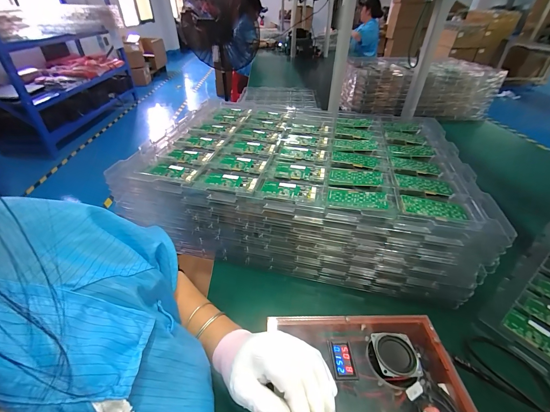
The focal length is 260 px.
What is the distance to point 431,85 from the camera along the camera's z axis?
1.092 metres

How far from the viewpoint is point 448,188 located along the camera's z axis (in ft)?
1.477

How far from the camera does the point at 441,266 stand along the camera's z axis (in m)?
0.411

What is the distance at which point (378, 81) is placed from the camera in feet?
3.727

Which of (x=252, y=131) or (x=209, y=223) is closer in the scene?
(x=209, y=223)

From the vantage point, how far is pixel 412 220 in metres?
0.382

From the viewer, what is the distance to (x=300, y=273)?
516 mm

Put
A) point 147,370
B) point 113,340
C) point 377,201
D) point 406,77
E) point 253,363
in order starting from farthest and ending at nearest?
point 406,77
point 377,201
point 253,363
point 147,370
point 113,340

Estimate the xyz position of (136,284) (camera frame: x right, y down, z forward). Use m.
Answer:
(-0.123, 0.069, 0.225)

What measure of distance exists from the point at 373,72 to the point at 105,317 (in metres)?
1.325

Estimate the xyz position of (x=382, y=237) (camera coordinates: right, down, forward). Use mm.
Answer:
(168, 50, 403)

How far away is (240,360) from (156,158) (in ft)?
1.372

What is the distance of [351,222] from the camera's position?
400mm

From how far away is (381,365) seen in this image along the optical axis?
1.051ft

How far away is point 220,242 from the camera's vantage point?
0.507 meters

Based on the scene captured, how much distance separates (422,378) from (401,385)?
2.6 cm

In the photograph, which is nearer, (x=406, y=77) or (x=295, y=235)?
(x=295, y=235)

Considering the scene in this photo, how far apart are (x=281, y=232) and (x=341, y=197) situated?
0.393ft

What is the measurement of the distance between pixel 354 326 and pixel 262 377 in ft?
0.531

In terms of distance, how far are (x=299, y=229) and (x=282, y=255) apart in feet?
0.280

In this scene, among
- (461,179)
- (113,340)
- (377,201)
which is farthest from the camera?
(461,179)

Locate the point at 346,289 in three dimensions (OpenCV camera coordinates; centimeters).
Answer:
(14.1, 16.6, 50.8)

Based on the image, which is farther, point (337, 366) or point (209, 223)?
point (209, 223)
